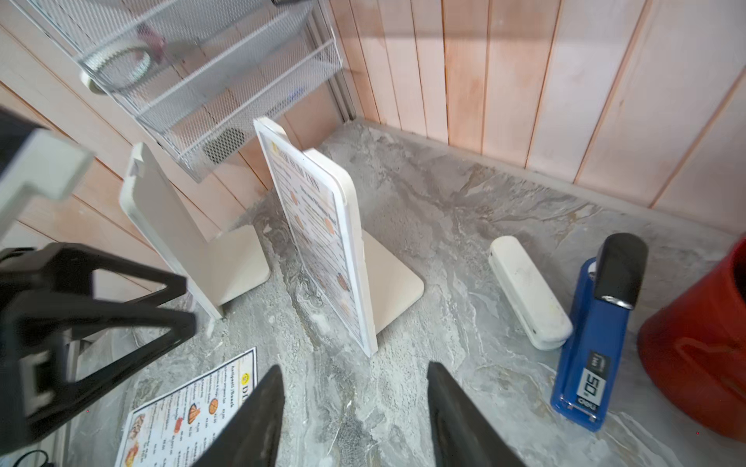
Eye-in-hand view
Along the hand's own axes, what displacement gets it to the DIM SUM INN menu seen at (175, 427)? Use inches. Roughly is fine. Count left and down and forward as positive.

(9, 11, 5)

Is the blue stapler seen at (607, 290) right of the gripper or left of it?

right

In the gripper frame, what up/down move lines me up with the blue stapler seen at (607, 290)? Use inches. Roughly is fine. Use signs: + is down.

2

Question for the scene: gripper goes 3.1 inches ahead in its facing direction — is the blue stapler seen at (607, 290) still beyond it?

Yes.

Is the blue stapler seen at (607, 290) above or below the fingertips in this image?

Above.

